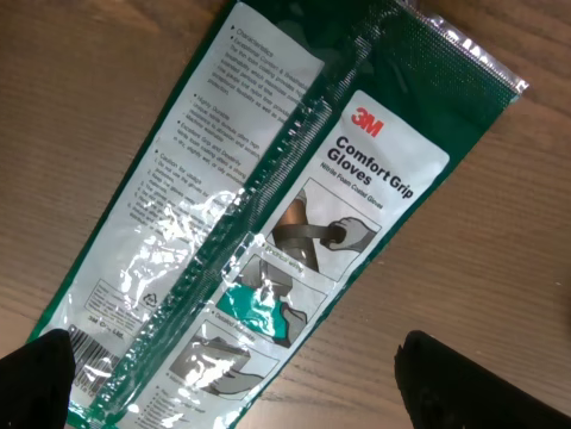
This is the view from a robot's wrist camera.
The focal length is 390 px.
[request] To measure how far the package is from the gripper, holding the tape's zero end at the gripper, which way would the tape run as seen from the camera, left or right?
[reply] Right.
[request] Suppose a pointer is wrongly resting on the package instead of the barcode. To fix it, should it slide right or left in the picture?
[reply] Left.
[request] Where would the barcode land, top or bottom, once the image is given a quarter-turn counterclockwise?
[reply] Bottom.
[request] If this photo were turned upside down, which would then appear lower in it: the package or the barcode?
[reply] The package.
